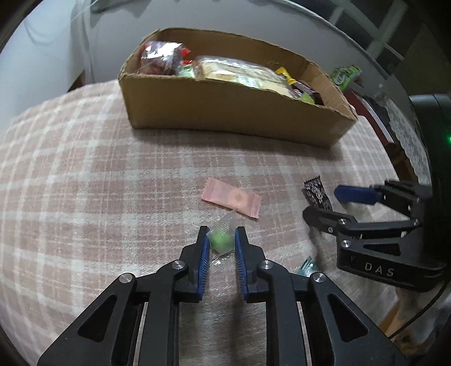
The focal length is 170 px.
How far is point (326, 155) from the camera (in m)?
0.199
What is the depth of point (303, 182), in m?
0.169
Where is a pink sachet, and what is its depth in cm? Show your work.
Position in the image: (232, 198)
Edges: (204, 187), (259, 207)
Span in pixels = sqrt((259 - 204)^2 + (207 - 187)^2) = 59 px
True span: about 4.8 cm
Distance from the camera = focal length * true span / span in pixels = 170 * 4.8 / 59 = 13.8 cm
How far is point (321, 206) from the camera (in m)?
0.149
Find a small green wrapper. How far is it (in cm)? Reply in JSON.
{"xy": [307, 266], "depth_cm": 12.5}
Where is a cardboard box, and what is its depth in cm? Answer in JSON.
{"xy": [226, 112], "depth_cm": 14.3}
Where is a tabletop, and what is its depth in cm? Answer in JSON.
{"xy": [84, 175], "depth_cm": 12.1}
